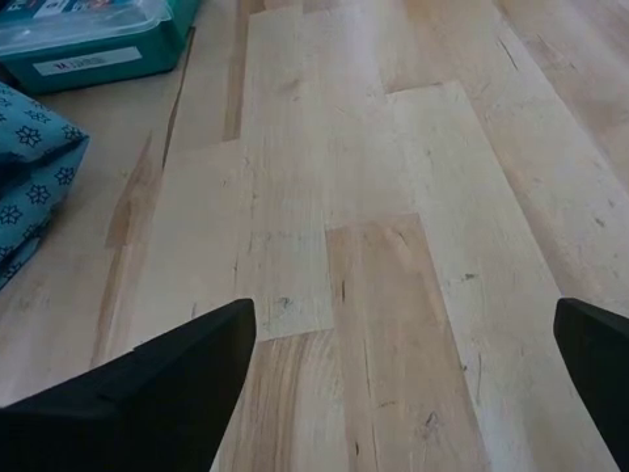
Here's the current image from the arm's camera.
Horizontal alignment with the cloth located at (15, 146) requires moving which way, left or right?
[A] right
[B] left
[B]
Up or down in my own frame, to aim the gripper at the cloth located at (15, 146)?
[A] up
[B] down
[A]
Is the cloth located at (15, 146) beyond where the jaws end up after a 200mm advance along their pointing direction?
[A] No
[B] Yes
[A]
